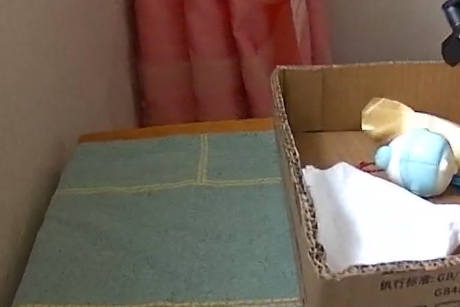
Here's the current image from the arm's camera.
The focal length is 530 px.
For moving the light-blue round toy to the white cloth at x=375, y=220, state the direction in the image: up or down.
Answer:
Down
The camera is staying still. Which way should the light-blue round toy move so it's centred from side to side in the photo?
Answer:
Left
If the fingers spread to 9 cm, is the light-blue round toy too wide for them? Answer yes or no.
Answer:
No
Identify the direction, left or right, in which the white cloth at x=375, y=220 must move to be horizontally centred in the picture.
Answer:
Left
